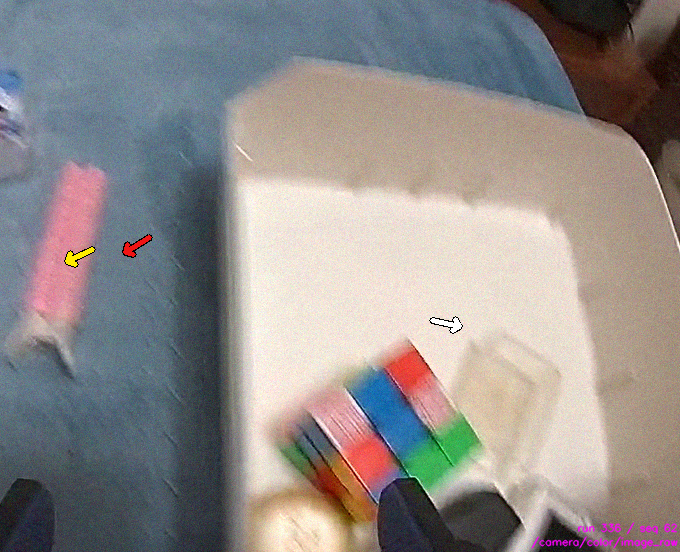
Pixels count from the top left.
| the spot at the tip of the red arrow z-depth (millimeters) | 266 |
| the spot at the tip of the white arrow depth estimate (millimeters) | 308 |
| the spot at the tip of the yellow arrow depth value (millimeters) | 234 |
